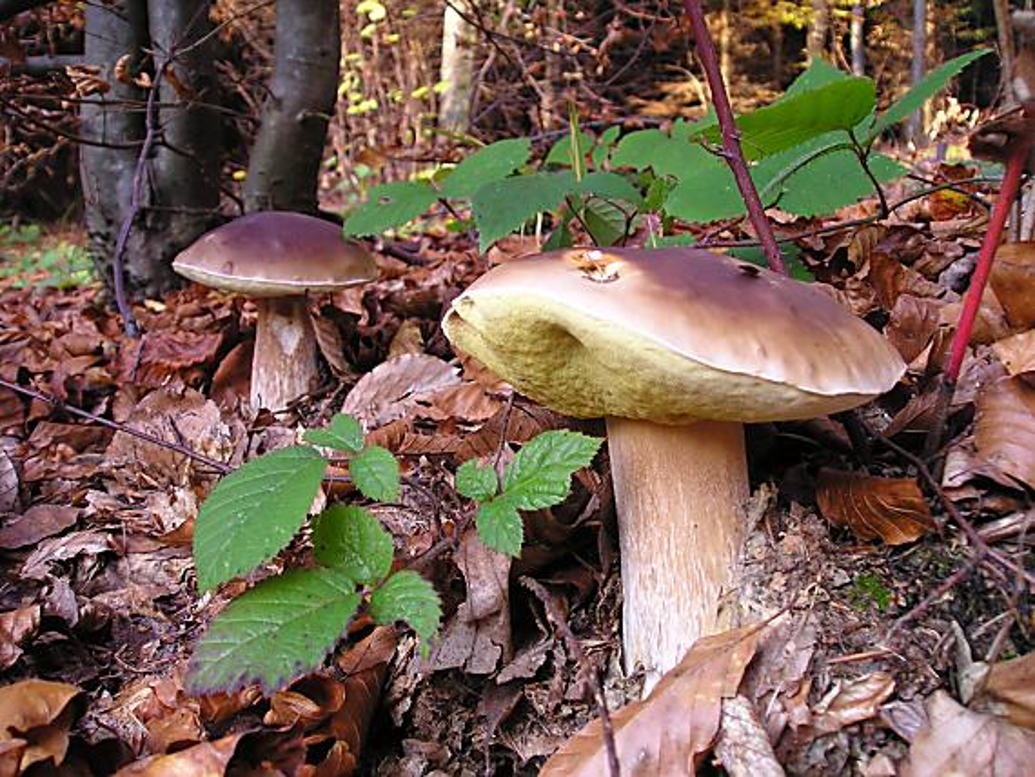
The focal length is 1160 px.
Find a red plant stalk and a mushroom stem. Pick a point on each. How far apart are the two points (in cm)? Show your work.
Red plant stalk: pixel (986, 258), depth ≈ 34.1 cm
Mushroom stem: pixel (676, 534), depth ≈ 35.2 cm
Offset in the image plane ≈ 12.2 cm
Depth offset = 35.2 - 34.1 = 1.1 cm
Straight-line distance = √(offset in the image plane² + depth offset²) = √(12.2² + 1.1²) = 12.2 cm
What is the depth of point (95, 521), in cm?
47.7
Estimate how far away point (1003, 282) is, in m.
0.398
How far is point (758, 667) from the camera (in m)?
0.329
